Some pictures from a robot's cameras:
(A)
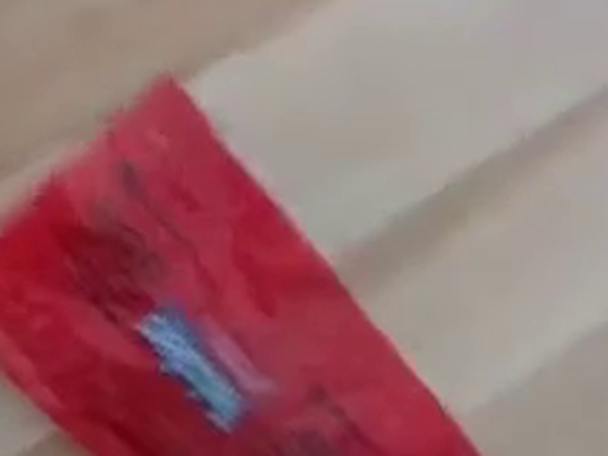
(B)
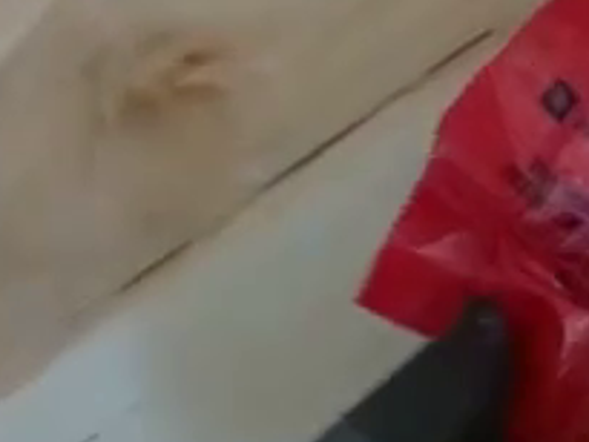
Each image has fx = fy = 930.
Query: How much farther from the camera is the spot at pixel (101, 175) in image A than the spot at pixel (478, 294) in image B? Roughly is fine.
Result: 3 in.
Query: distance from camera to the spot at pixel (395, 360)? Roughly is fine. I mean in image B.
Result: 4 in.
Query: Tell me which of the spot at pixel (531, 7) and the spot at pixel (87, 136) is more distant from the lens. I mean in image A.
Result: The spot at pixel (531, 7).
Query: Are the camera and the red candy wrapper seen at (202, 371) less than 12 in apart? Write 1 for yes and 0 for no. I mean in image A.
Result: 1
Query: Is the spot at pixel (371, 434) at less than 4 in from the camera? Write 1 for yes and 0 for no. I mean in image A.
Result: 0
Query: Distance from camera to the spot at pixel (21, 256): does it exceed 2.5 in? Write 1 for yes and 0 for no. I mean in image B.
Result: 1
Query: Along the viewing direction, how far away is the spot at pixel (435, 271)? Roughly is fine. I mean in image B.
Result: 4 in.
